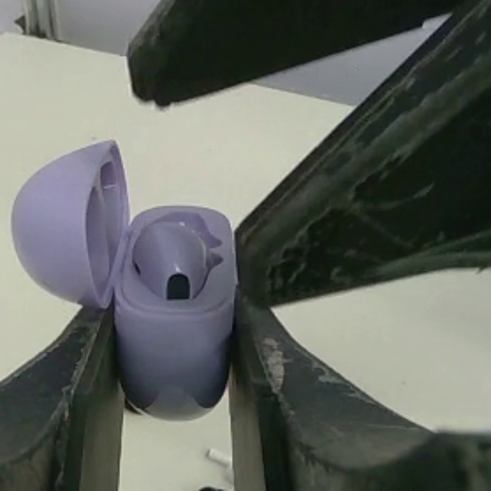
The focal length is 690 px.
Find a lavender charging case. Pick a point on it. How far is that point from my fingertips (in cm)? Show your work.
Where the fingertips would meet: at (175, 298), depth ~ 14.9 cm
Lavender charging case: at (162, 264), depth ~ 11.4 cm
Ahead = object depth - fingertip depth = 11.4 - 14.9 = -3.5 cm
Right of the fingertips ~ -0.2 cm
Down from the fingertips ~ -1.0 cm
Straight-line distance = sqrt(ahead**2 + right**2 + down**2) = sqrt((-3.5)**2 + (-0.2)**2 + (-1.0)**2) = 3.6 cm
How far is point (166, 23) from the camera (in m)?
0.120
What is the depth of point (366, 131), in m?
0.081
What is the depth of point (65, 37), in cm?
97.4
